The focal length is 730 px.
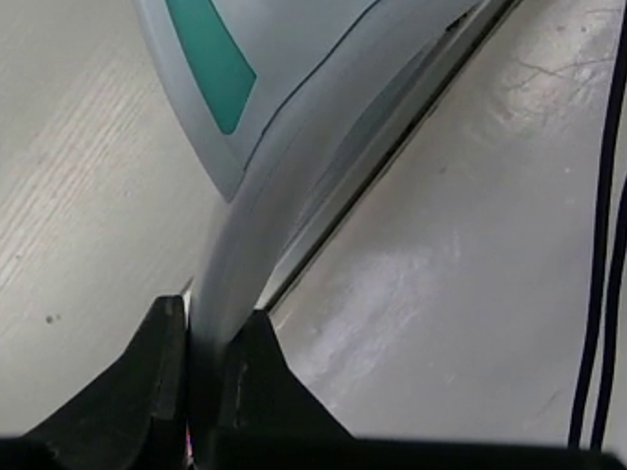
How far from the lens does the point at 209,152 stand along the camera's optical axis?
11.4cm

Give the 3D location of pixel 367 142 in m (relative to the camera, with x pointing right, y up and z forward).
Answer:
(0.026, 0.046, 0.364)

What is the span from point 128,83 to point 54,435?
28.8cm

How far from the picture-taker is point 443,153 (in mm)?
364

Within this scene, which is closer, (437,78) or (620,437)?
(437,78)

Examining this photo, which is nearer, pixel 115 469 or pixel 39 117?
pixel 115 469

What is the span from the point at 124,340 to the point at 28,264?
6.2cm

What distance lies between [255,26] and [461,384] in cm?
31.1

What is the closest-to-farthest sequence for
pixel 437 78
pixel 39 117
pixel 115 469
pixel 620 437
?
pixel 115 469 < pixel 39 117 < pixel 437 78 < pixel 620 437

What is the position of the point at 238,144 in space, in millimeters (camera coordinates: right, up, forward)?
(-12, 14, 114)

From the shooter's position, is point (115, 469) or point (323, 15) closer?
point (115, 469)

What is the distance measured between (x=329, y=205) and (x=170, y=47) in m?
0.261

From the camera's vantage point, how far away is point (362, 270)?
0.369 m

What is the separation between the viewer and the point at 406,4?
0.107m

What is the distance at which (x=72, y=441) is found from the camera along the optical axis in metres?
0.074

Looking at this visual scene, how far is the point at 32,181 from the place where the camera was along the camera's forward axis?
1.127 ft

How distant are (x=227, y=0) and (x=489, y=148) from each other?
278 mm

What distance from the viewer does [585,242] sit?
0.381 metres

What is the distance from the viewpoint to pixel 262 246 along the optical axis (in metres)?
0.118

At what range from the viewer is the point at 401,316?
0.375m

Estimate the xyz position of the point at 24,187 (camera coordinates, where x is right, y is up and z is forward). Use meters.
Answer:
(-0.141, 0.023, 0.343)

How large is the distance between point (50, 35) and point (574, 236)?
27.7 cm

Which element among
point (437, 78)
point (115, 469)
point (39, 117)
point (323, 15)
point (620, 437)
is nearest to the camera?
point (115, 469)
